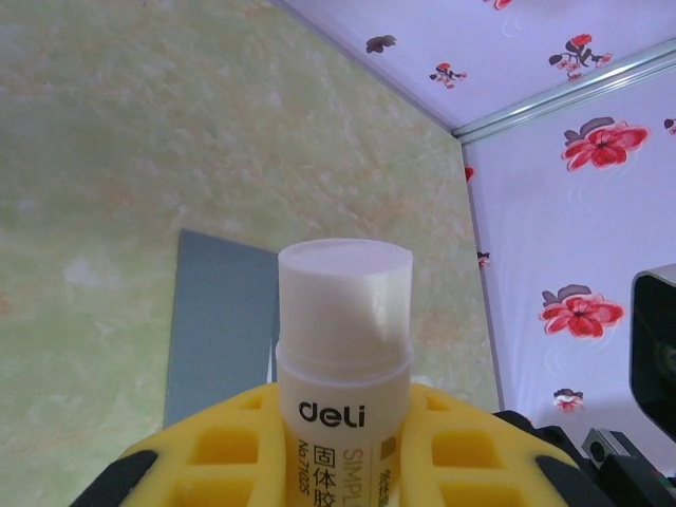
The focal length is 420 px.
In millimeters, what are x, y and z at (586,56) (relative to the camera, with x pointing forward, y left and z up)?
(626, -379, 300)

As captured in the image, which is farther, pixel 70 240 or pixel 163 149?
pixel 163 149

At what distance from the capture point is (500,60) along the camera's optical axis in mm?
621

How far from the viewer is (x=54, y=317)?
0.768 ft

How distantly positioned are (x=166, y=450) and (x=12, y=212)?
0.232 m

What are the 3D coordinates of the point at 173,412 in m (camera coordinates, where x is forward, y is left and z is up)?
(0.275, 0.109, -0.106)

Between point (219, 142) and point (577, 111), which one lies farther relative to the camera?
point (577, 111)

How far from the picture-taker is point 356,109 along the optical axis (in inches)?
20.74

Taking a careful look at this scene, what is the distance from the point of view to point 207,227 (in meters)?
0.324

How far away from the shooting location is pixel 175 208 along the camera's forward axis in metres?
0.306

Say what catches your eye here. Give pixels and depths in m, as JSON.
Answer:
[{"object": "glue stick", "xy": [343, 350], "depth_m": 0.064}, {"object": "cap", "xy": [345, 286], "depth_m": 0.061}]

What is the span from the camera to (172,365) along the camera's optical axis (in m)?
0.280

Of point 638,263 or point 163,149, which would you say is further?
point 638,263

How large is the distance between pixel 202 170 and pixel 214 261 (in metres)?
0.074

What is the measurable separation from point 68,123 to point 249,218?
0.146 m

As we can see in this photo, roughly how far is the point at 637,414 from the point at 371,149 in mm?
545

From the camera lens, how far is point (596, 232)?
663mm

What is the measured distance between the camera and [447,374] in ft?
1.862
